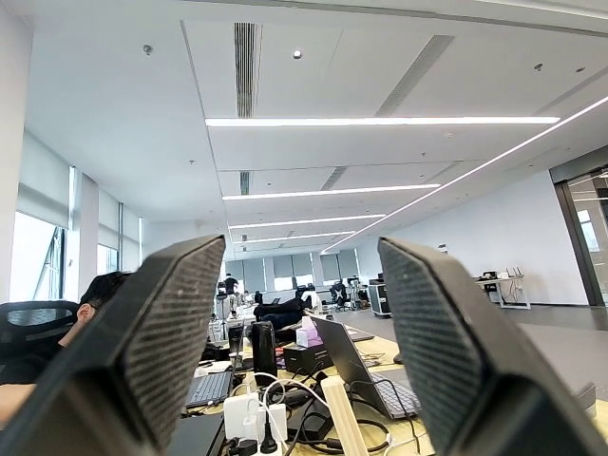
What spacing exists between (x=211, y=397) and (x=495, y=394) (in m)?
1.065

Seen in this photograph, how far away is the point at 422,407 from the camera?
72 mm

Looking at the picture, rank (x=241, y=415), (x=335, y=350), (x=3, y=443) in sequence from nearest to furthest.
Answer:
1. (x=3, y=443)
2. (x=241, y=415)
3. (x=335, y=350)

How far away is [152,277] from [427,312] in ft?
0.212

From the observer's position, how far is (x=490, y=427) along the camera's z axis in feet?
0.172

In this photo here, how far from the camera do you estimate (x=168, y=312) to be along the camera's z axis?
0.067m

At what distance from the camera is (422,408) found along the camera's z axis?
2.82 inches

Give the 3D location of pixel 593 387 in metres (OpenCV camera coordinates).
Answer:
(0.562, 0.293, 0.547)

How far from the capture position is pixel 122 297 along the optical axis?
0.062 m

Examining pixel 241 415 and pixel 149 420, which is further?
pixel 241 415

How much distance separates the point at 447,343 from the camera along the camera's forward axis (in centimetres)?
6.0

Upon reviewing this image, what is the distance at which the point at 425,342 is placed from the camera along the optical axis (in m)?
0.069

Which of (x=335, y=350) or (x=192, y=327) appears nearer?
(x=192, y=327)

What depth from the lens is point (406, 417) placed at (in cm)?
67.7

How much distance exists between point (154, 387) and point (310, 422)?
0.710 m

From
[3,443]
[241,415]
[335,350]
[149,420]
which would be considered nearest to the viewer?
[3,443]

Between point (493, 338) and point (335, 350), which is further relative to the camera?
point (335, 350)

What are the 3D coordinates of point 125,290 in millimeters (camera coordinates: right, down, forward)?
(-39, 12, 63)

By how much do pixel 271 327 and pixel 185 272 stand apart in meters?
1.127

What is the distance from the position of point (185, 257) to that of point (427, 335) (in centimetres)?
6.3

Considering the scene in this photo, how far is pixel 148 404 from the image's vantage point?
60mm

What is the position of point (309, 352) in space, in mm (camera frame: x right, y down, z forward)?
(29, 471, 1150)

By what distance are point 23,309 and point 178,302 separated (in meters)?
1.275
